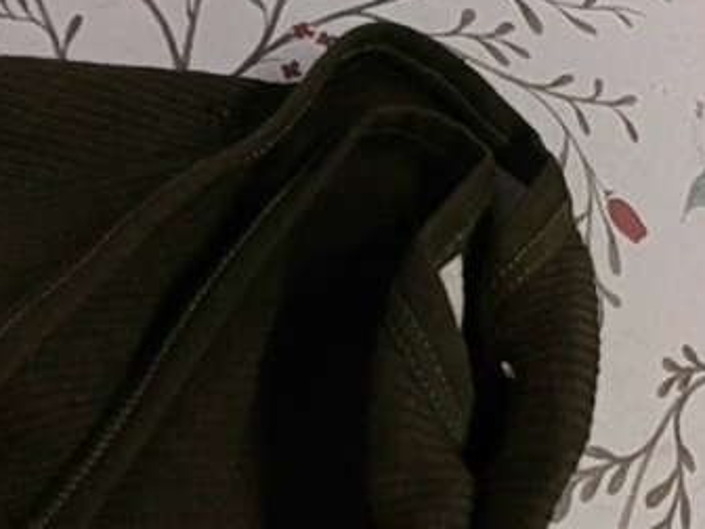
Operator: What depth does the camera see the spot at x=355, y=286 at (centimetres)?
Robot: 10.7 cm.
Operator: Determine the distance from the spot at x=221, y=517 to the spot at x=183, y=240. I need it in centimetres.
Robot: 3.8 cm.
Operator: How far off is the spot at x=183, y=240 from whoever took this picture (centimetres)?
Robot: 10.0 cm.
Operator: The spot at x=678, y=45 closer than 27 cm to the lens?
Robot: Yes.
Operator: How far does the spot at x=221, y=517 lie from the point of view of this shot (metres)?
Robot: 0.090 m.
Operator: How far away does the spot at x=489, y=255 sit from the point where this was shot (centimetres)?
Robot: 10.6 cm.
